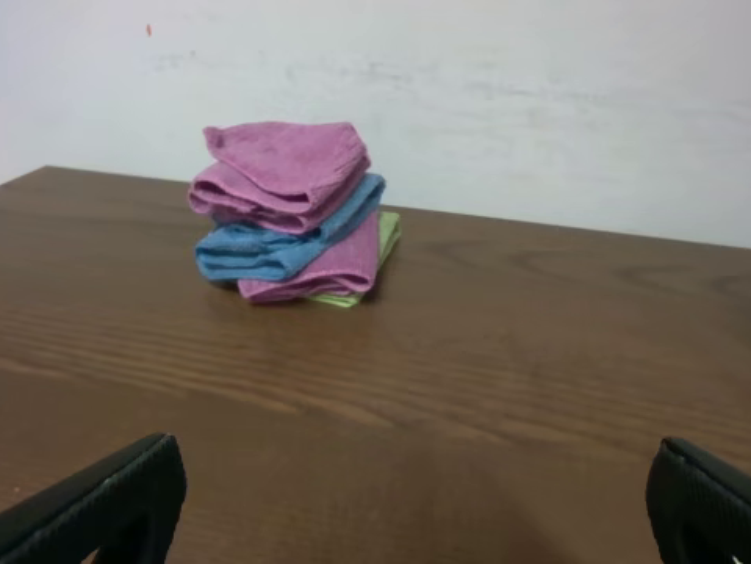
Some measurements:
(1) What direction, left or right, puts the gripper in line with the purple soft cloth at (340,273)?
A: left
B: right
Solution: A
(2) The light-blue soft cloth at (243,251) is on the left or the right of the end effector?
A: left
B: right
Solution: A
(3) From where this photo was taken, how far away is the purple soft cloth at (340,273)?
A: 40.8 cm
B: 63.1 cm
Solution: A
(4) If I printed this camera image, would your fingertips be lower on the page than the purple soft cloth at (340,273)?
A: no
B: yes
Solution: B
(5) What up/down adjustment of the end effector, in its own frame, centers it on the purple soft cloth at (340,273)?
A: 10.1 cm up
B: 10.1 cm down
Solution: B
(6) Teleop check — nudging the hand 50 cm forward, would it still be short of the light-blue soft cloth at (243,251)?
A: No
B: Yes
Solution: A
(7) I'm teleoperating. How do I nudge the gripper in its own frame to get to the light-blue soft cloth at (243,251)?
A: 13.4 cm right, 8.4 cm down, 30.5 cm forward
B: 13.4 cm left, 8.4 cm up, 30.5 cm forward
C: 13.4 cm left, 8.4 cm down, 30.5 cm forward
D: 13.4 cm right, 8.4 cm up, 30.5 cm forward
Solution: C
